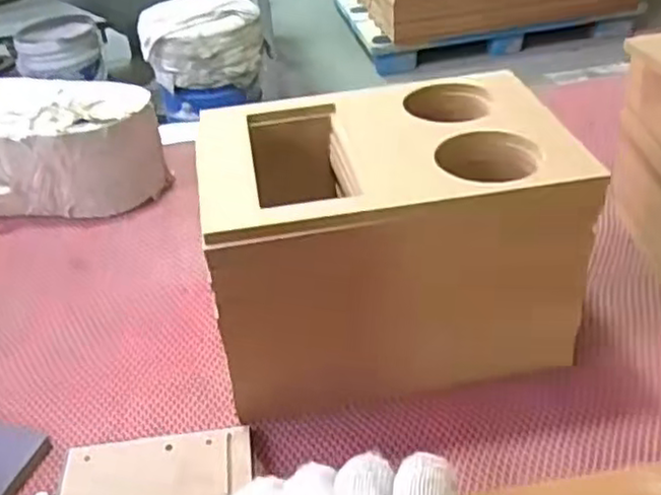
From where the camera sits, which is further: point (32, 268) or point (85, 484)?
point (32, 268)

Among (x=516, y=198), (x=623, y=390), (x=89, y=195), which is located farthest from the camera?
(x=89, y=195)

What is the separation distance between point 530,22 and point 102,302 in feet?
7.176

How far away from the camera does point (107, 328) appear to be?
0.680 m

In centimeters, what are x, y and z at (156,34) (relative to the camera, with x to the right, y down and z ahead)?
(-41.5, -50.8, 168.3)

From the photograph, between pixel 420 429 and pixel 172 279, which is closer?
pixel 420 429

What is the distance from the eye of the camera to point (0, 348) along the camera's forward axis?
66.7 centimetres

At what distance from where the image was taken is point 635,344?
61.1 cm

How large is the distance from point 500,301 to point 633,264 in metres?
0.219

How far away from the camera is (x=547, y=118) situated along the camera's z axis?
1.876 ft

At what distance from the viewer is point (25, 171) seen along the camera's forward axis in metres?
0.791

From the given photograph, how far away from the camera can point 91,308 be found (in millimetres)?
699

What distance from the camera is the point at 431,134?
1.859 feet

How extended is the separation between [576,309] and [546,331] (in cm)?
2.8

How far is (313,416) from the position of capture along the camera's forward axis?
0.571m

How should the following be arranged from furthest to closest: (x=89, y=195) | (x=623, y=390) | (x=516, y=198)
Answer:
1. (x=89, y=195)
2. (x=623, y=390)
3. (x=516, y=198)

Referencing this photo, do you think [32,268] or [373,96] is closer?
[373,96]

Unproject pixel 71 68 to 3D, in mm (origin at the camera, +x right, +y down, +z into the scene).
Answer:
(-848, -587, 2293)

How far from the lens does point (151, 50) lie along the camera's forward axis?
170.8 cm

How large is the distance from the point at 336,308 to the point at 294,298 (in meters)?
0.036

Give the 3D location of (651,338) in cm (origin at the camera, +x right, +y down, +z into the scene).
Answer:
(27.3, 7.7, 61.5)

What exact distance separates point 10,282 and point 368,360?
41.5 cm

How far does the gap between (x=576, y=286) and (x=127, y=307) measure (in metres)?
0.419
